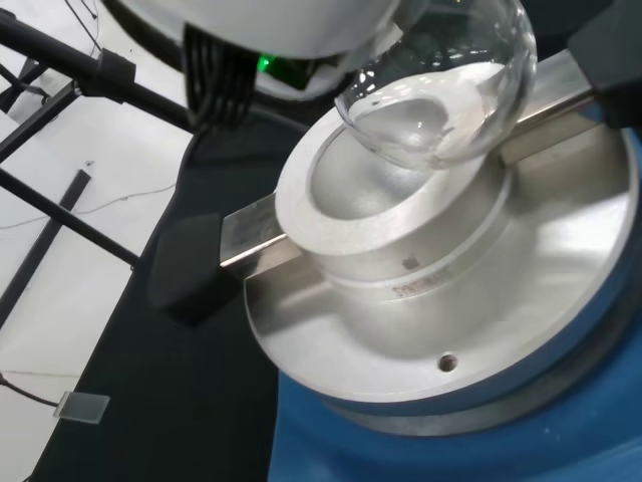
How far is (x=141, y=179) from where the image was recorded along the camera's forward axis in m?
2.220

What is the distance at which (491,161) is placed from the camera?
0.591 feet

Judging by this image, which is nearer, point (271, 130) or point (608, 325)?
point (608, 325)

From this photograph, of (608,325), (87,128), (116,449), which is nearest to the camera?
(608,325)

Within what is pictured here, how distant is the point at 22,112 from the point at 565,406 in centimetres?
359.9

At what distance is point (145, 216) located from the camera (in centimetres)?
205.4

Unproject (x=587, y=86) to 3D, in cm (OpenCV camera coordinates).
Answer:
(7.5, -4.4, 17.7)

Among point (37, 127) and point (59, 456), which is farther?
point (37, 127)

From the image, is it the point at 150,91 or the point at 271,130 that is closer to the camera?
the point at 271,130

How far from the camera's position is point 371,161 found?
0.686ft

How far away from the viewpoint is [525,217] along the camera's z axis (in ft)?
0.622

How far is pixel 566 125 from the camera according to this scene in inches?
7.32

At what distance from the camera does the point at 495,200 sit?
0.608ft

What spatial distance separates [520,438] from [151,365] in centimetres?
26.3

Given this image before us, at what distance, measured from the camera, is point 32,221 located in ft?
7.829

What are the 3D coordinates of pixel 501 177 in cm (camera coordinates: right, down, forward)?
(5.4, -2.0, 18.7)

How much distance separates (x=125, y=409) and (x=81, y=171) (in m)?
2.278

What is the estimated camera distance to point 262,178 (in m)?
0.448

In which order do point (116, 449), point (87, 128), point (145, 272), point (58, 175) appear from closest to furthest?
point (116, 449)
point (145, 272)
point (58, 175)
point (87, 128)

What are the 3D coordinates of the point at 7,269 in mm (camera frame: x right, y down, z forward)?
(-1173, 103, 2296)

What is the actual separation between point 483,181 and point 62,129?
9.959 feet

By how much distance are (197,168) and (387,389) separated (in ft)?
1.194

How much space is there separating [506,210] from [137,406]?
27.2 centimetres
